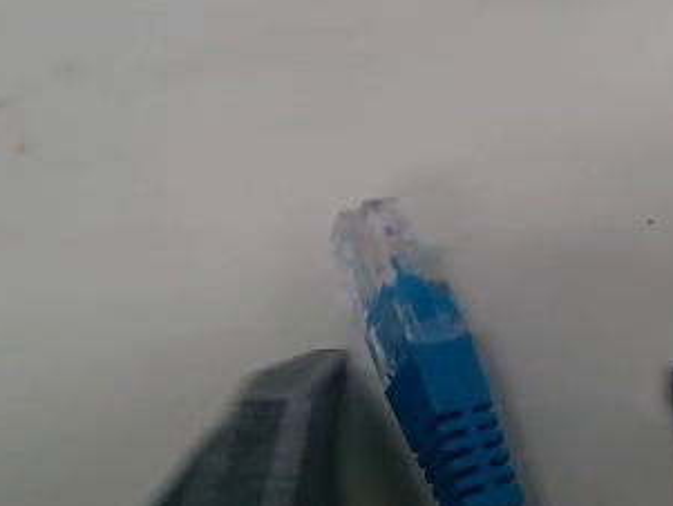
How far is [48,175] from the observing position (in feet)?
0.39

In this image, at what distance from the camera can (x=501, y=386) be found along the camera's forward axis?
0.10 m

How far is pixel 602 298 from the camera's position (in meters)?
0.11

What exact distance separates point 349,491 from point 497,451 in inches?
0.69

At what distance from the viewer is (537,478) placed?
0.313 ft

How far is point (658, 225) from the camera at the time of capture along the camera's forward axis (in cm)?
11.2

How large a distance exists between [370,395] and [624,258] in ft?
0.12

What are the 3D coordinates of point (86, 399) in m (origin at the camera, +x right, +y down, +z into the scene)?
(-0.028, 0.017, 0.103)

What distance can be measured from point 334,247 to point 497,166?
0.98 inches

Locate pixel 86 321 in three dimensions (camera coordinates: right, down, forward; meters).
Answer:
(-0.029, 0.008, 0.108)

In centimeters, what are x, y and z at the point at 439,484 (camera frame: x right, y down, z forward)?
(1.1, 2.5, 9.4)

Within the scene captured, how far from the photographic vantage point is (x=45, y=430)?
101 mm

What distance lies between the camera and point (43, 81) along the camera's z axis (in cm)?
12.6

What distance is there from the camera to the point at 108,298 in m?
0.11

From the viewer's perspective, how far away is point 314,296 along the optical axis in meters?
0.11
